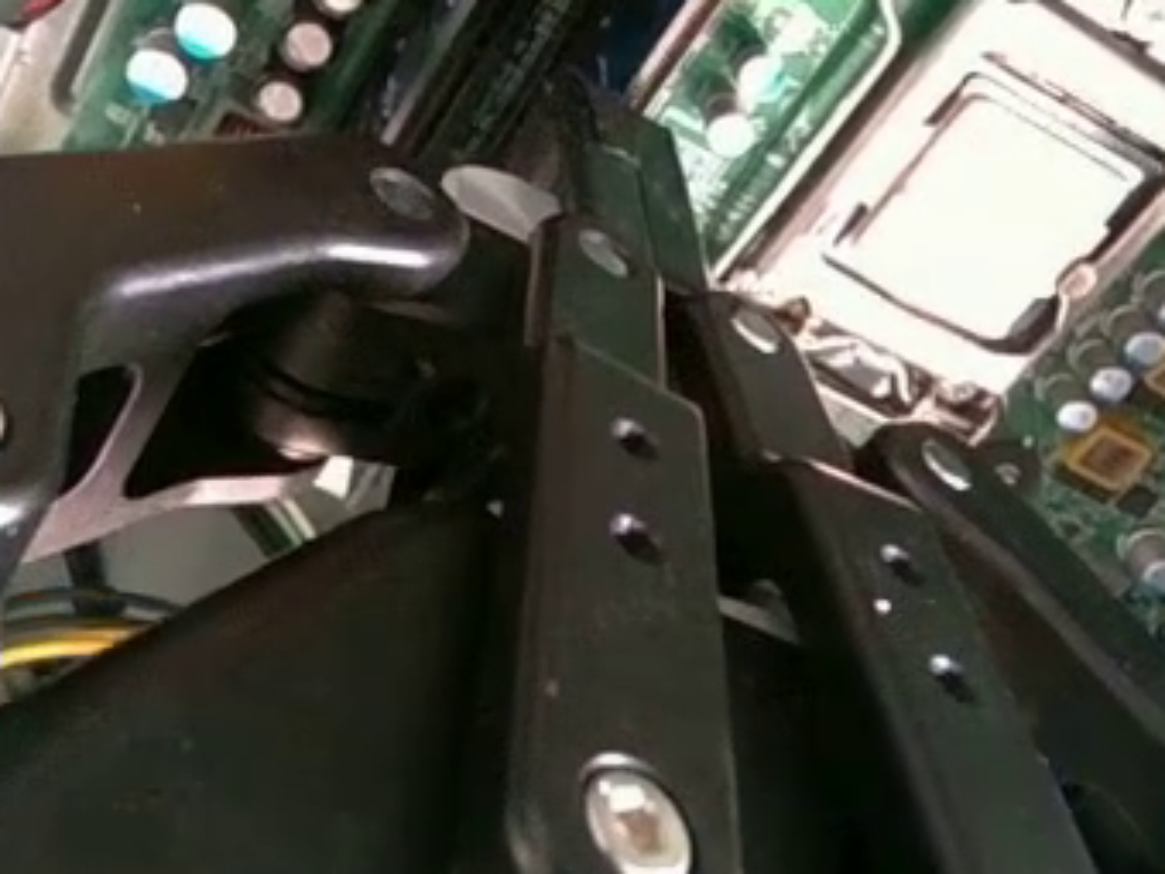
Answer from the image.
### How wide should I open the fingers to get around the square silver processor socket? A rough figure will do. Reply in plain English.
The true width of the square silver processor socket is 6 centimeters.

